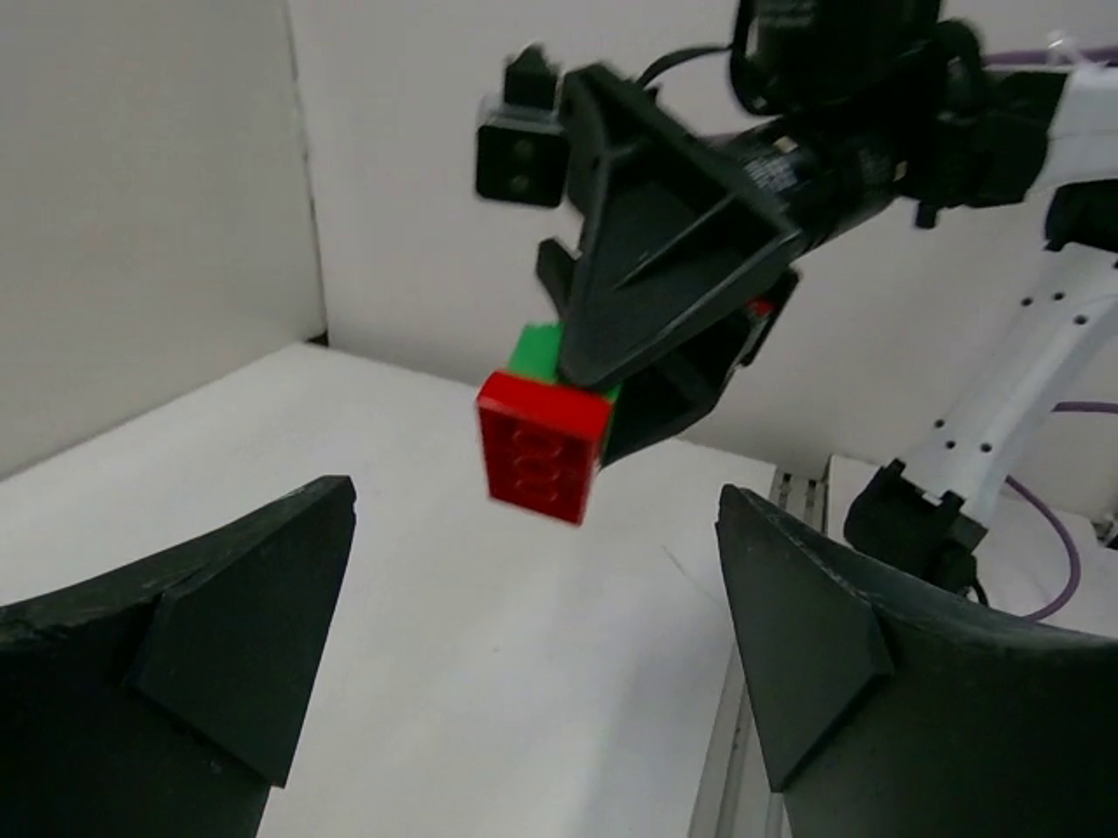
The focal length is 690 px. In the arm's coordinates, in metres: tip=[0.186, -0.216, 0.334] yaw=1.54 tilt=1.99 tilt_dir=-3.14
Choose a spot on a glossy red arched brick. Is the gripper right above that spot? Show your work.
Glossy red arched brick: pixel (545, 432)
Going straight down, the gripper lands: below the image
Gap right in the image ~ 0.002 m
Gap up in the image ~ 0.029 m
Image right, in the arm's axes = (cos(yaw), sin(yaw)) = (cos(1.54), sin(1.54)) = (0.031, 1.000)
Image up, in the arm's axes = (-sin(yaw), cos(yaw)) = (-1.000, 0.031)
Move = gap right * image right + gap up * image up = 0.002 * (0.031, 1.000) + 0.029 * (-1.000, 0.031) = (-0.029, 0.003) m
Goal = tip + move = (0.186, -0.216) + (-0.029, 0.003) = (0.157, -0.213) m
Distance to move = sqrt((-0.029)**2 + 0.003**2) = 0.029 m
Lined up (within 0.02 m)? 0.029 >= 0.02, so no
